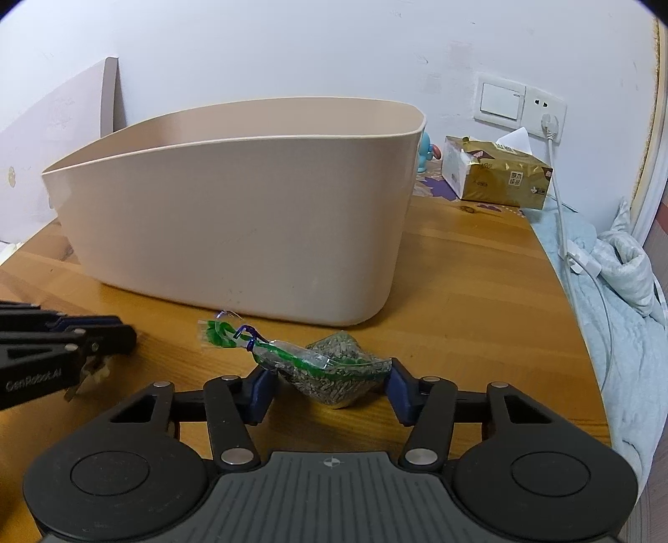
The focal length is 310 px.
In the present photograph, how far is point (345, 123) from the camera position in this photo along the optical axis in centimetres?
27.0

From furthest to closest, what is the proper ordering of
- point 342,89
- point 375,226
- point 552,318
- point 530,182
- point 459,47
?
point 342,89, point 459,47, point 530,182, point 552,318, point 375,226

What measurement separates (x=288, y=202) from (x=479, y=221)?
268mm

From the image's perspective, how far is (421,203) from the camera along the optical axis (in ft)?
1.131

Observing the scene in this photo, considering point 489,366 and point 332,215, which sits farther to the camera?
point 489,366

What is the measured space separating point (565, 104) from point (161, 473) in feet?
2.139

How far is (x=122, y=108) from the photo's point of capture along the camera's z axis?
1.793 ft

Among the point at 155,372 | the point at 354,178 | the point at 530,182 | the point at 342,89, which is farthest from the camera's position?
the point at 342,89

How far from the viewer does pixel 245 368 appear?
17.3 centimetres

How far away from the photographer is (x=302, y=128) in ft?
0.921

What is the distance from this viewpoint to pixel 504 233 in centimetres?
30.0

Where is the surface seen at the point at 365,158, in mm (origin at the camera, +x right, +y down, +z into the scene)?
(13, -52, 112)

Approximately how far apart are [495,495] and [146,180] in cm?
17.1

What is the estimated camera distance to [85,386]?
15.2 cm

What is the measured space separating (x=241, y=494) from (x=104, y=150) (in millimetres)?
337

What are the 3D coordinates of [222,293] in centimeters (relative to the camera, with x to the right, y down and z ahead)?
(-6.5, -0.1, 17.6)

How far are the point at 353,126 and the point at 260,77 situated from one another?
0.353 m

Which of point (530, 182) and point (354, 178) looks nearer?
point (354, 178)

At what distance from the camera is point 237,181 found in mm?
121

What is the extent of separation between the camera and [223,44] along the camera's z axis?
43.1cm

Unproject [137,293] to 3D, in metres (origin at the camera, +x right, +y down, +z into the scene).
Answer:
(-0.161, -0.001, 0.222)

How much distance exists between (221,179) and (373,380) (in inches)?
4.10

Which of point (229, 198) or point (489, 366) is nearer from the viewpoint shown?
point (229, 198)
